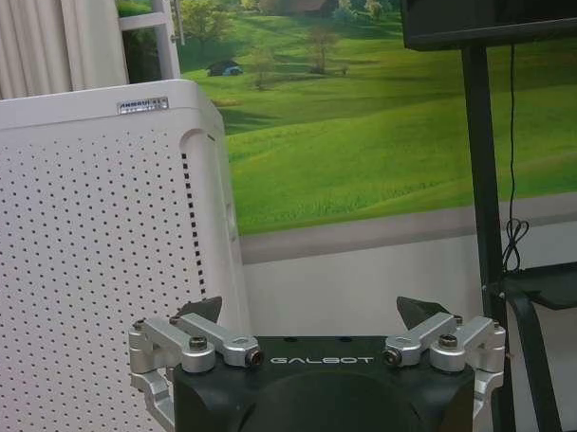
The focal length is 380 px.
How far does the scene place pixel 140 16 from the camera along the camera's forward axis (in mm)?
1000

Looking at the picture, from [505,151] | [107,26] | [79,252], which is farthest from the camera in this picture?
[505,151]

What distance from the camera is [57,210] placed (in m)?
0.52

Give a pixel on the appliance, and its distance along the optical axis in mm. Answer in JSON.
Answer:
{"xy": [91, 252], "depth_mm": 525}

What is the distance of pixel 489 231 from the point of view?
914mm

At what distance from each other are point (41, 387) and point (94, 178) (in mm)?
319

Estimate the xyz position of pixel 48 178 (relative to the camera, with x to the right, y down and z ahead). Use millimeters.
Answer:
(-333, -52, 516)

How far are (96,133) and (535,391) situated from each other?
0.99m

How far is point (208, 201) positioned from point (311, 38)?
2.221 ft

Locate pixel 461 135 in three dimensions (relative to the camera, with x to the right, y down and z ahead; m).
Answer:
(0.481, -0.226, 1.030)

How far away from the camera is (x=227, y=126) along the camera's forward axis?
1025 mm

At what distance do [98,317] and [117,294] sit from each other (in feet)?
0.15

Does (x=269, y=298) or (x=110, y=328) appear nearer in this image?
(x=110, y=328)

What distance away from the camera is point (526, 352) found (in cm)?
80.6

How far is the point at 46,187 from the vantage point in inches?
20.35

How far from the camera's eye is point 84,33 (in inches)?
33.72

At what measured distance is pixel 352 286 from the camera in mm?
1066

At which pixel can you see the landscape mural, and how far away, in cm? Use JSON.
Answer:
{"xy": [365, 128], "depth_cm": 102.8}

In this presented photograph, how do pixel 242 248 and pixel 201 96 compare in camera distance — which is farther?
pixel 242 248
